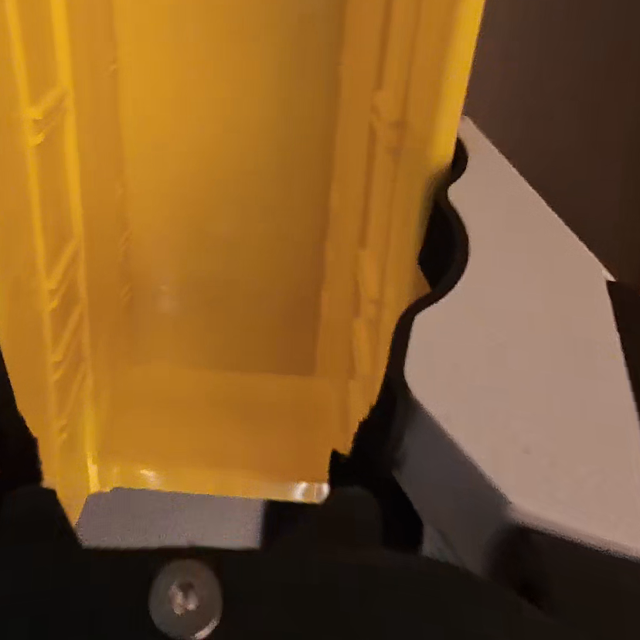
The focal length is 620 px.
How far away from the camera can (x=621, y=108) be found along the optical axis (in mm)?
217

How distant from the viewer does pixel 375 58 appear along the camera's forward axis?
14.8 centimetres

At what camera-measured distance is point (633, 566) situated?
69 mm

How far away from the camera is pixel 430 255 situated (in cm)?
11.1

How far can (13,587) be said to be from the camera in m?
0.054

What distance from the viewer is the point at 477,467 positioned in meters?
0.073

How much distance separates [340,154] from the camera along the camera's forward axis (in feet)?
0.654

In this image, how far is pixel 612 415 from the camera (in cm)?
8.0

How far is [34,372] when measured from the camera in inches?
6.21
